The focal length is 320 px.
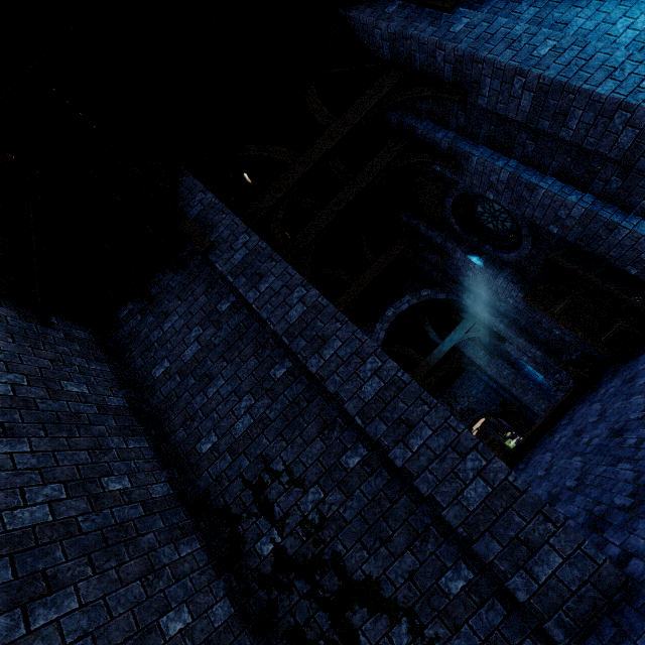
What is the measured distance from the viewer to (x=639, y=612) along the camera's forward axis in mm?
2516

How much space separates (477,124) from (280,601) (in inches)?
332

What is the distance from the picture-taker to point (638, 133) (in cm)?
425

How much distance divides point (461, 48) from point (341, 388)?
18.8ft

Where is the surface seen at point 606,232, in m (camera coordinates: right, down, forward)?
(5.02, -1.60, 5.71)

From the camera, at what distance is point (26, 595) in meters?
2.40

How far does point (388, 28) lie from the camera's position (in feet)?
19.4

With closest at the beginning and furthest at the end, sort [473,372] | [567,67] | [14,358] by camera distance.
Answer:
1. [14,358]
2. [567,67]
3. [473,372]

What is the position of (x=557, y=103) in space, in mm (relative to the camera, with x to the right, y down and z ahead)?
(3435, -3199, 4707)

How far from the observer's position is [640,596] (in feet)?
8.58

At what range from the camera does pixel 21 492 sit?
2.91 m

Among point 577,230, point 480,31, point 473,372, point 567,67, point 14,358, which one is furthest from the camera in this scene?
point 473,372

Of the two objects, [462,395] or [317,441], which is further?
[462,395]

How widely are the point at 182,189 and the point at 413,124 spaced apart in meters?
5.31

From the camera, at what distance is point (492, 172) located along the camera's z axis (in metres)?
6.66

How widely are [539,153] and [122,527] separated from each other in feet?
27.5

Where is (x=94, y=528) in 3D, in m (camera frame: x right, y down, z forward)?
(-2.23, 2.02, 3.15)

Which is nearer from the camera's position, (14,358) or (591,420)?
(14,358)

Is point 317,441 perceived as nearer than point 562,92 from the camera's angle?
Yes

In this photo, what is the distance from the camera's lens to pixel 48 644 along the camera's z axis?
7.51 feet

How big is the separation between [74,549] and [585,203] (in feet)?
27.9

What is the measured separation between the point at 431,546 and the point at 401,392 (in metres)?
1.65

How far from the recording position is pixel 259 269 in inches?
197
